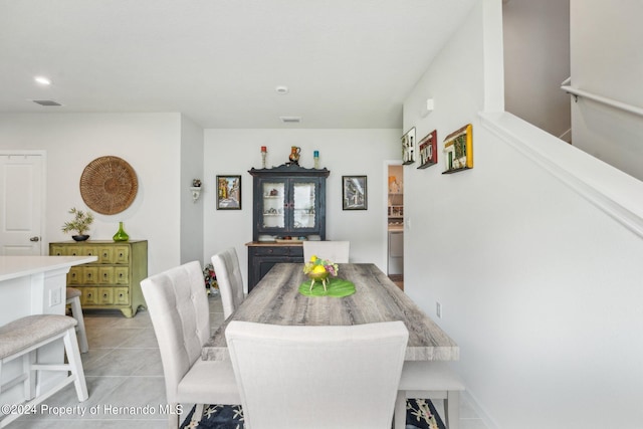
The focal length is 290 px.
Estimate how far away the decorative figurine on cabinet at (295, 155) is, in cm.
429.3
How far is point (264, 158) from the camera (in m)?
4.363
